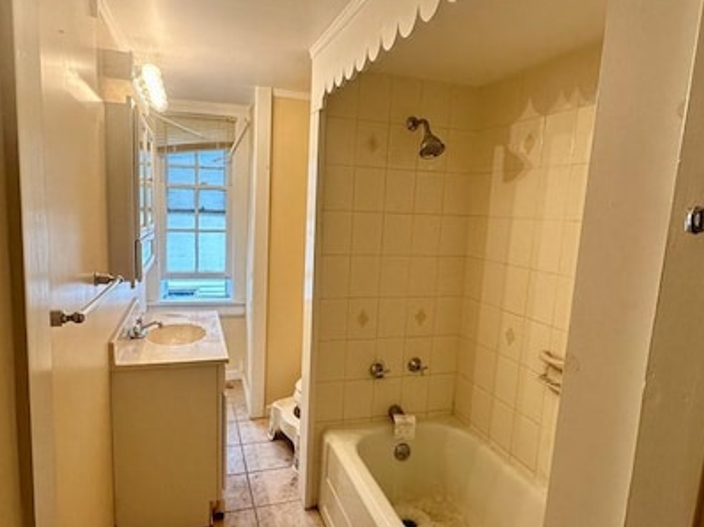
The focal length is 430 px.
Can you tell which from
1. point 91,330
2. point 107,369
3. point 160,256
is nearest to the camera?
point 91,330

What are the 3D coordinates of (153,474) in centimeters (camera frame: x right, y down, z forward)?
(-91, 96, 188)

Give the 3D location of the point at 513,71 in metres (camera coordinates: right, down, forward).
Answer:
(0.70, -0.84, 1.94)

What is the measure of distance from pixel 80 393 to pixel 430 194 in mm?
1664

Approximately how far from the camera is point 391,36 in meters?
1.29

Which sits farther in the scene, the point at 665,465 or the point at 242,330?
the point at 242,330

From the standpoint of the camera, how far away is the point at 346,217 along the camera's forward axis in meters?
2.01

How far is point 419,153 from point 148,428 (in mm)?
1764

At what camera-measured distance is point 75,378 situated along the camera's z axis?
1194 millimetres

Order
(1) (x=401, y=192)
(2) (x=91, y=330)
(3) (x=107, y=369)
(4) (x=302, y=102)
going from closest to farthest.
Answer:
(2) (x=91, y=330) → (3) (x=107, y=369) → (1) (x=401, y=192) → (4) (x=302, y=102)

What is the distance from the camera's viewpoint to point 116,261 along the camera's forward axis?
165 centimetres

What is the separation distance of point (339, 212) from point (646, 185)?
149cm

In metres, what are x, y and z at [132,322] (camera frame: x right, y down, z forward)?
(-1.18, 0.31, 2.21)

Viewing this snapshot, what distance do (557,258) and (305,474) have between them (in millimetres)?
1561

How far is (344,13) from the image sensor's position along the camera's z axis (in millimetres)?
1556

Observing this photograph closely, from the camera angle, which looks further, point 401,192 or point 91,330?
point 401,192

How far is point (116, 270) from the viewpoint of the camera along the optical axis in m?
1.66

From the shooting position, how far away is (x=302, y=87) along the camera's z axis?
104 inches

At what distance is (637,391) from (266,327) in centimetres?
251

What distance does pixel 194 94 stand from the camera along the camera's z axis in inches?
115

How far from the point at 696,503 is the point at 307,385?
1.72 m

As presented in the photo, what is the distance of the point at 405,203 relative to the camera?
210cm

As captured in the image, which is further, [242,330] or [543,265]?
[242,330]
